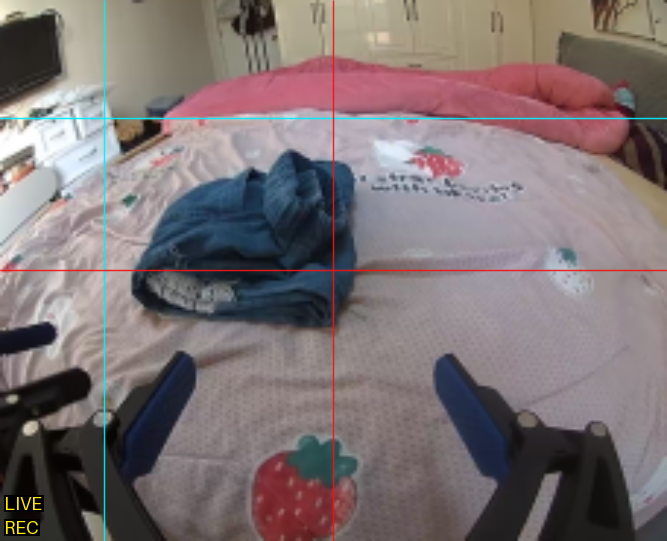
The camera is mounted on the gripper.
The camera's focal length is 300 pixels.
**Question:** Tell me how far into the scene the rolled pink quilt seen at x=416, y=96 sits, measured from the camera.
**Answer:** 632 mm

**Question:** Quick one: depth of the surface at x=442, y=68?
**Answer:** 2104 mm

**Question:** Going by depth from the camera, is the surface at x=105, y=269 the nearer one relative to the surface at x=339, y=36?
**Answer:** yes

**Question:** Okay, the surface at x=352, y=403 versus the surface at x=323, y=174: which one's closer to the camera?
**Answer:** the surface at x=352, y=403

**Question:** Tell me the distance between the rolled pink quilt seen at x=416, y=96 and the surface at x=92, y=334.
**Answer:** 780 mm

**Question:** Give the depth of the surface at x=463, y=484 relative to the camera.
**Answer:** 114 mm

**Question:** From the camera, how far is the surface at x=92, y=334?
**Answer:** 203 mm

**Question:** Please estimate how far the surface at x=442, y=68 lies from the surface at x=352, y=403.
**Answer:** 2897 mm

